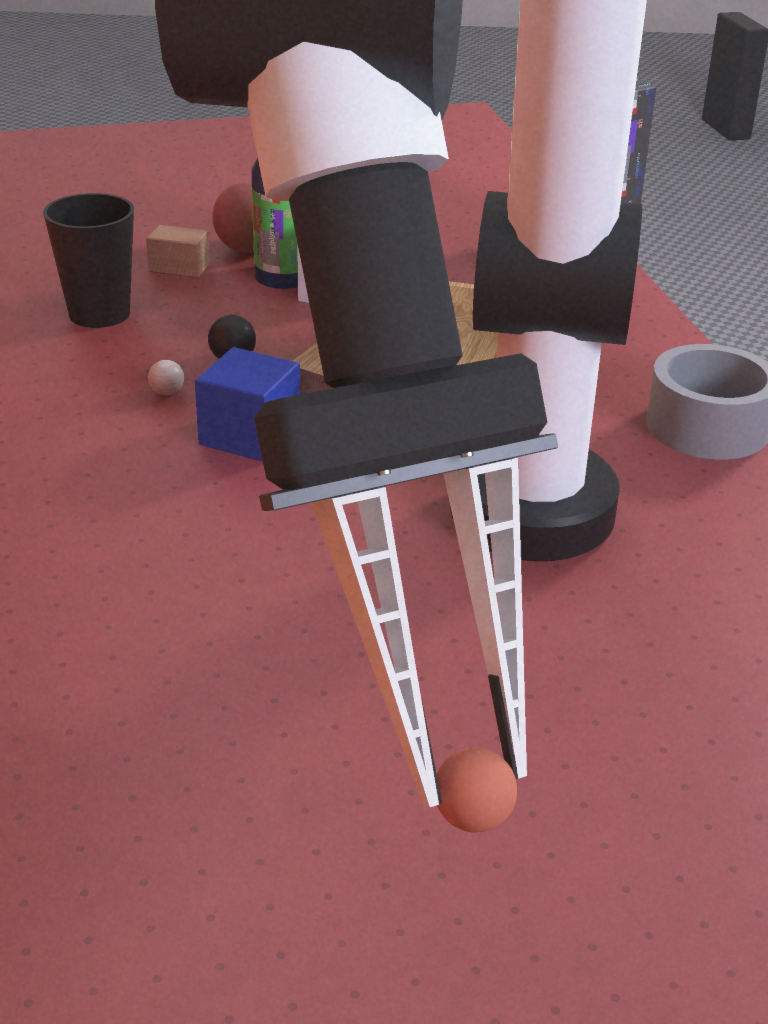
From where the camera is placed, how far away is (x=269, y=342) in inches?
47.01

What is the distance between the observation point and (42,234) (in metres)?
1.370

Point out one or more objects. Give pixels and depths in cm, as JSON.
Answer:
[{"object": "cube", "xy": [240, 398], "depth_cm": 101.4}, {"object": "ball", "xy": [166, 377], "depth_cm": 109.7}]

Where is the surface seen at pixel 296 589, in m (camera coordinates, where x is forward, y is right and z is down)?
(0.912, -0.057, 0.051)

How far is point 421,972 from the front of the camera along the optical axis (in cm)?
66.8

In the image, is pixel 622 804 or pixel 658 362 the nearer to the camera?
pixel 622 804

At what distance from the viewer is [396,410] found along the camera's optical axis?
19.59 inches

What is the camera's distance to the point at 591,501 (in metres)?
0.942

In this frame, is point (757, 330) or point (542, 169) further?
point (757, 330)

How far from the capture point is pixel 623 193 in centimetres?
124.4

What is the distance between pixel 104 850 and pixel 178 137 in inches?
42.15

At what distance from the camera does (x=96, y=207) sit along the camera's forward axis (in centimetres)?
120.9

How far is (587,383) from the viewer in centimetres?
89.9

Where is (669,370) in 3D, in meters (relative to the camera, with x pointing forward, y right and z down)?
(1.090, 0.223, -0.111)

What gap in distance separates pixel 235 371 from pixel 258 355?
0.098ft

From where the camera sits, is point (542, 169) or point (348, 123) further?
point (542, 169)

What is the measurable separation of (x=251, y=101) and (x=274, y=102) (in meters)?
0.016

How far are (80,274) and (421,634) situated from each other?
0.494m
